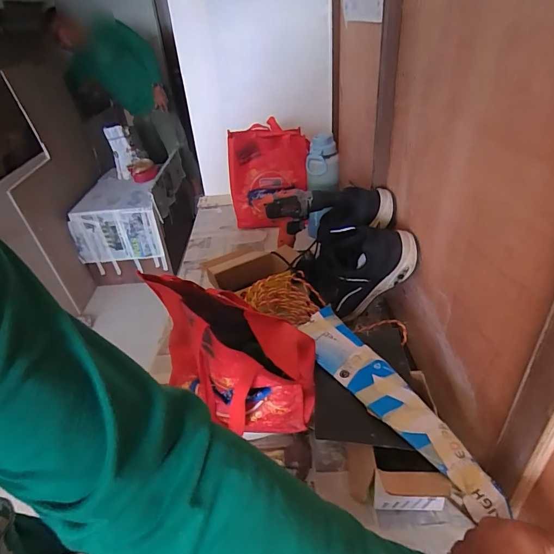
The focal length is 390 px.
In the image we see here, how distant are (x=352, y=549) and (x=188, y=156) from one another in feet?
8.946

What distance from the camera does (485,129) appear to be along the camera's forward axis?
1.420 ft

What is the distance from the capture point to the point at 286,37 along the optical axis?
1.255 meters

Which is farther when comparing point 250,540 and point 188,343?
point 188,343

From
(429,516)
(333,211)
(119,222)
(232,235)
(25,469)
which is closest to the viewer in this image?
(25,469)

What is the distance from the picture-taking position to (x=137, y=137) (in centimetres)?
262.0

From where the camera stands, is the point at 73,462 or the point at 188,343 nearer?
the point at 73,462

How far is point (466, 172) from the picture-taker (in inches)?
19.06

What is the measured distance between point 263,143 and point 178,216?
1.432 meters

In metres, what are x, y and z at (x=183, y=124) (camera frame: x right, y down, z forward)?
(-0.615, -0.997, 2.541)

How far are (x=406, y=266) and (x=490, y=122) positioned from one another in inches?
10.95

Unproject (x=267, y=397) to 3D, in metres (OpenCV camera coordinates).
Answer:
(-0.013, 0.170, 0.546)

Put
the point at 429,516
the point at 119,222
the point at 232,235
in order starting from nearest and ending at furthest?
the point at 429,516 < the point at 232,235 < the point at 119,222

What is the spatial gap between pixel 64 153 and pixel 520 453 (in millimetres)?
2140

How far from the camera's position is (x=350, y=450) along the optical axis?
0.582m

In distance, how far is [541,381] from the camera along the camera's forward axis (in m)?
0.351

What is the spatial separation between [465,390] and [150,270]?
6.457ft

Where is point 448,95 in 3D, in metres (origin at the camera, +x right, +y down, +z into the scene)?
(0.220, -0.232, 0.496)

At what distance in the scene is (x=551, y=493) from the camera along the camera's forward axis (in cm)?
37.2

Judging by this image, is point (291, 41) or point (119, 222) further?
point (119, 222)

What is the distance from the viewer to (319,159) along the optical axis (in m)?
0.970

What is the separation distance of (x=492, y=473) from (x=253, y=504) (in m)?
0.322

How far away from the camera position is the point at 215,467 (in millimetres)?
258
